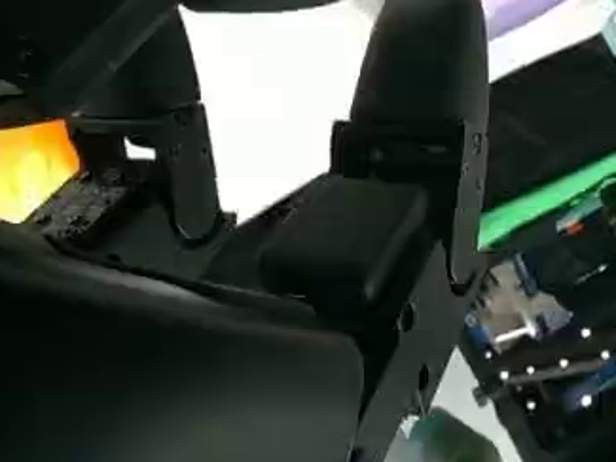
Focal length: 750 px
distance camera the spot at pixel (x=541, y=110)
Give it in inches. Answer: About 38.1 inches.
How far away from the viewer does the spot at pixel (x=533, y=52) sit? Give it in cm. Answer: About 60.9 centimetres.
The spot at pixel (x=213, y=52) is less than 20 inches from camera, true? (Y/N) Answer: Y.
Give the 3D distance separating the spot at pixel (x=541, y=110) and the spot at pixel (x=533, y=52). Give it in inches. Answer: About 14.8 inches.
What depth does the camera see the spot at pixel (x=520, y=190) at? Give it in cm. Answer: About 93.0 centimetres.
